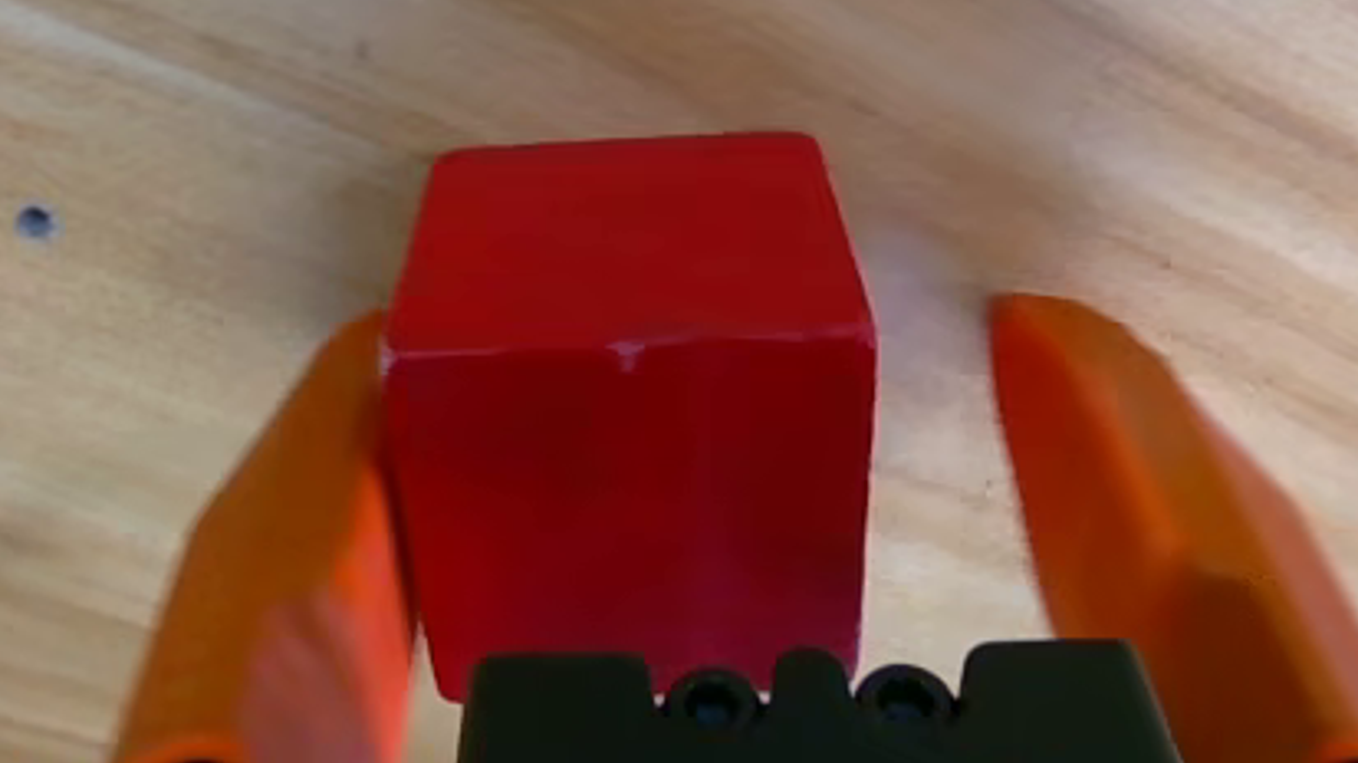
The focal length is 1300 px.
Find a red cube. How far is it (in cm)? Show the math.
Pixel: (632, 350)
Endpoints: (389, 427), (872, 403)
Span in pixels = sqrt((872 - 389)**2 + (427 - 403)**2) = 484 px
Physical span ~ 3.8 cm
Distance from the camera = focal length * physical span / span in pixels = 1300 * 3.8 / 484 = 10.2 cm
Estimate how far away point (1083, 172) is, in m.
0.139
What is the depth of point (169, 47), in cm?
13.0
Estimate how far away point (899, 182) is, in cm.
13.9
